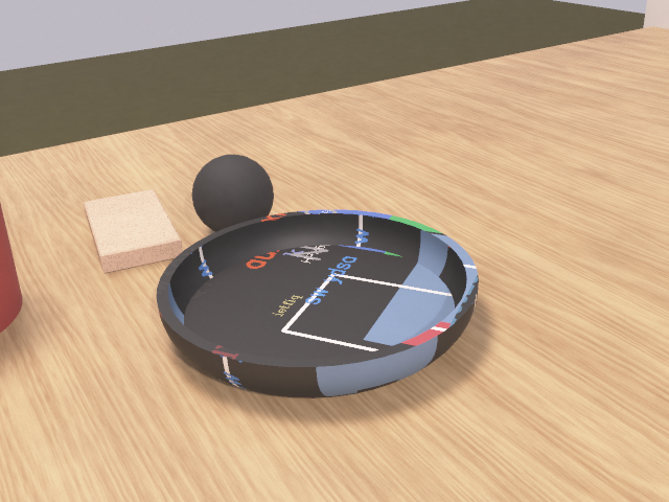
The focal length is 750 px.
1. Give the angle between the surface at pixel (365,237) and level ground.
Approx. 66 degrees.
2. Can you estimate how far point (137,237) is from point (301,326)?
Approx. 11.8 centimetres.
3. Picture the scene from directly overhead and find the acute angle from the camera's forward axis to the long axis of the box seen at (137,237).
Approx. 22 degrees.
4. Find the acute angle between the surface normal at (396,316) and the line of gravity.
Approx. 0 degrees.
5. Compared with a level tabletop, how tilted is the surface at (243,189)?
Approx. 63 degrees.
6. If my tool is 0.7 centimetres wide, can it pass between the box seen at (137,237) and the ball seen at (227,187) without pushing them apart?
Yes.
